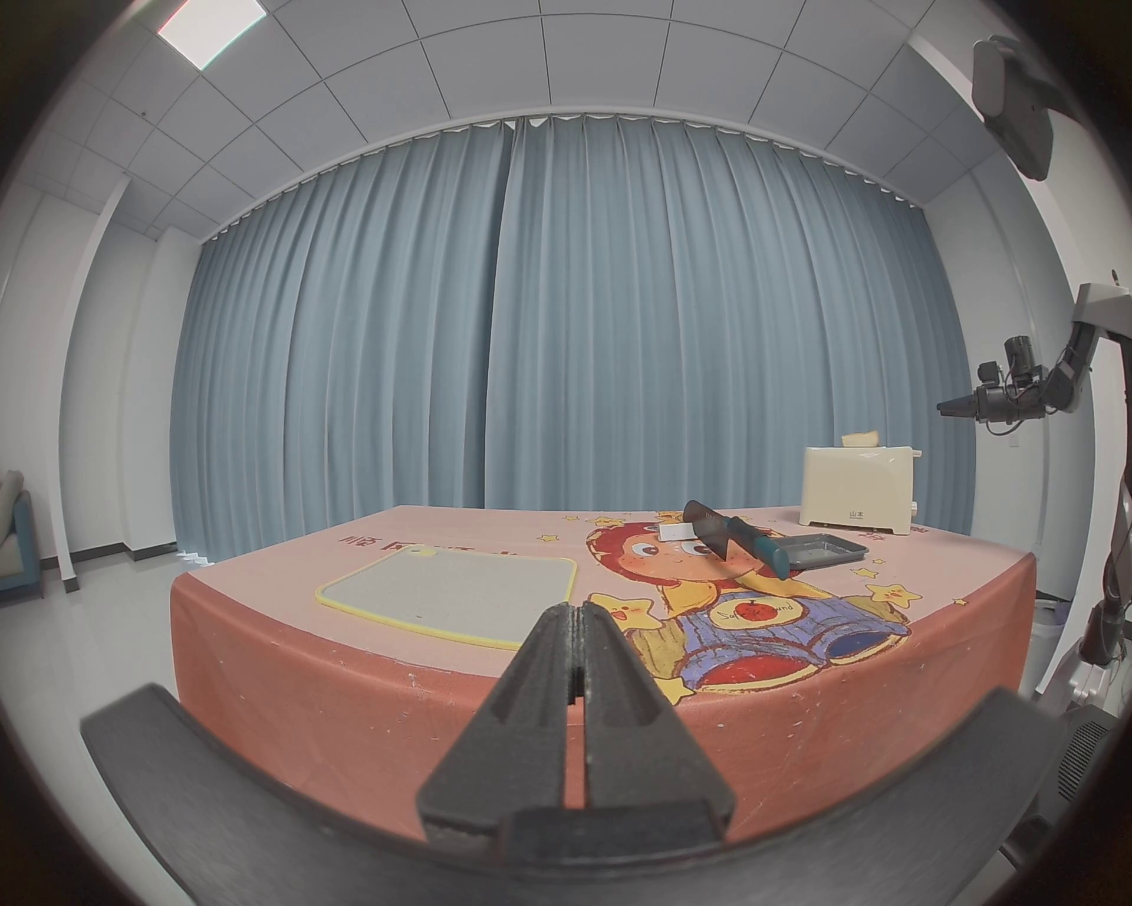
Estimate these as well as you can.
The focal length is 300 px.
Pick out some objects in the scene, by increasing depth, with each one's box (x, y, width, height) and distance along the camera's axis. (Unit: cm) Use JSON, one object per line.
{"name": "white cutting board", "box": [316, 545, 261, 104], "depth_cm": 27.8}
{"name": "gray rectangular tray", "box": [775, 533, 93, 37], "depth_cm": 34.8}

